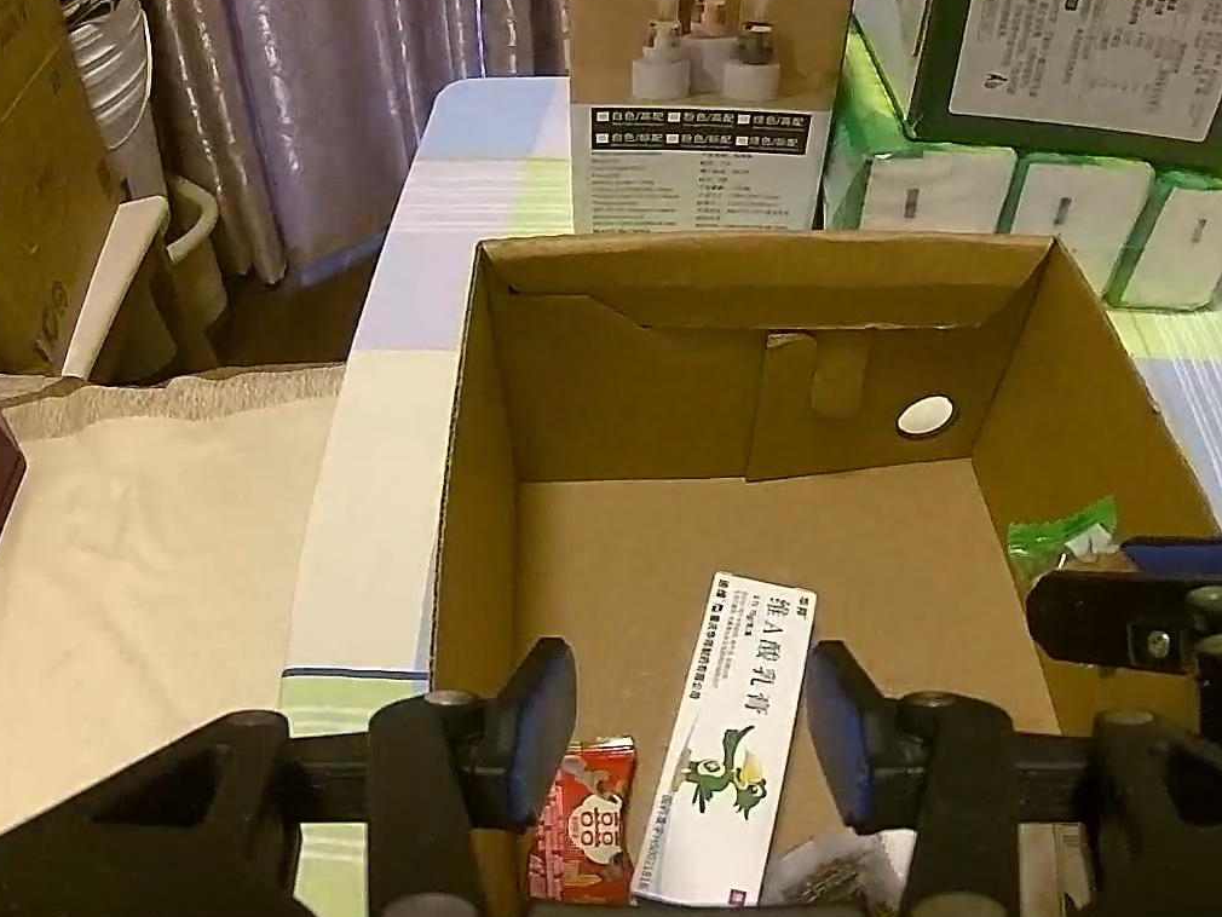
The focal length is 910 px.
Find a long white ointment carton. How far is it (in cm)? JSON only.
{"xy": [727, 732], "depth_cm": 29.0}
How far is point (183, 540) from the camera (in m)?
0.67
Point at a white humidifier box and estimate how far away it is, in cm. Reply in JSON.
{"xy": [709, 61], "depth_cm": 40.6}
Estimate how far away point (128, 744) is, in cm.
55.1
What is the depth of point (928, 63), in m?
0.38
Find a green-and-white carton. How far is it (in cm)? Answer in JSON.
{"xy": [1072, 12], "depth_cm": 35.7}
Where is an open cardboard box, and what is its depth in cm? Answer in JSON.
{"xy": [1108, 351], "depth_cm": 28.3}
